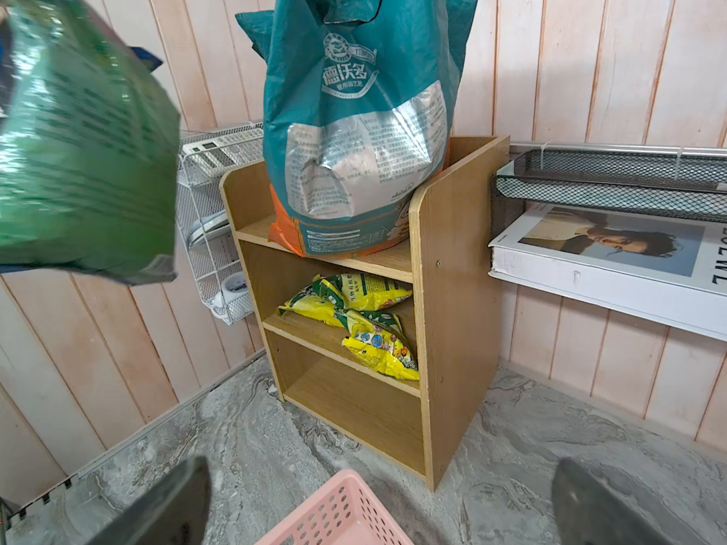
the point at (388, 528) range from camera (cm) = 42.0
sensor-to-point at (157, 443) distance (cm) = 65.1
distance camera to the point at (330, 530) (cm) = 46.3
deeper of the point at (429, 343) and the point at (428, 97) = point at (429, 343)
the point at (537, 30) distance from viewpoint (cm) = 49.4
the point at (202, 8) depth from viewpoint (cm) = 65.6
